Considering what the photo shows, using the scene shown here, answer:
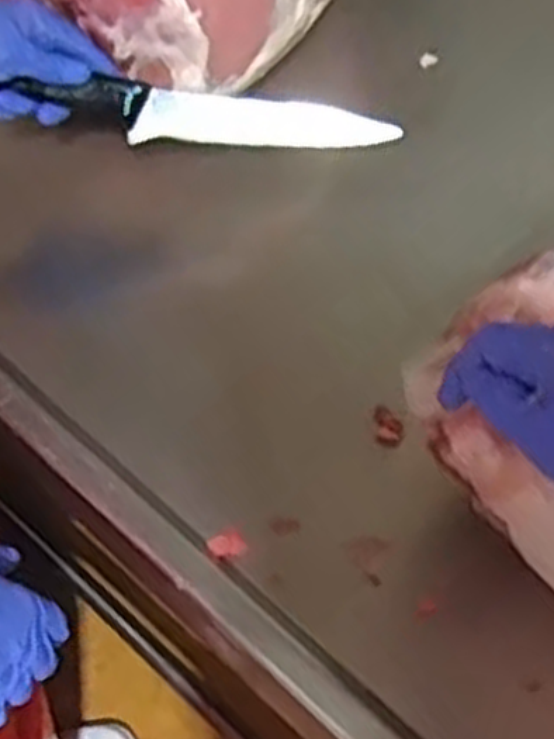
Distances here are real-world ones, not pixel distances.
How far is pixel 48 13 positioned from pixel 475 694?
61.1 cm

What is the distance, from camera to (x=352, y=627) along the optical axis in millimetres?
730

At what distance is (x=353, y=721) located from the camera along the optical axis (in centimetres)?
66.9

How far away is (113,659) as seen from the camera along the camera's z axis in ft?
4.89

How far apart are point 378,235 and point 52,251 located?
289 millimetres

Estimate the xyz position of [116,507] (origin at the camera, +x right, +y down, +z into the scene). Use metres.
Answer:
(-0.112, 0.098, 0.773)

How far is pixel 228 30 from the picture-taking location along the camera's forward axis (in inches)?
35.71

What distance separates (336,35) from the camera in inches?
42.28

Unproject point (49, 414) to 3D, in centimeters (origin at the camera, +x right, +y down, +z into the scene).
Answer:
(-16.9, 3.6, 83.7)

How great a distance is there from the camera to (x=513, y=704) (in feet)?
2.26

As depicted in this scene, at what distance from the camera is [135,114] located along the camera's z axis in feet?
3.06

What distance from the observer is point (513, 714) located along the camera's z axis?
686 mm

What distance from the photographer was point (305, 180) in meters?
0.99

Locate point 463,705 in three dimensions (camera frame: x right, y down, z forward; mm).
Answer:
(121, 219, 690)
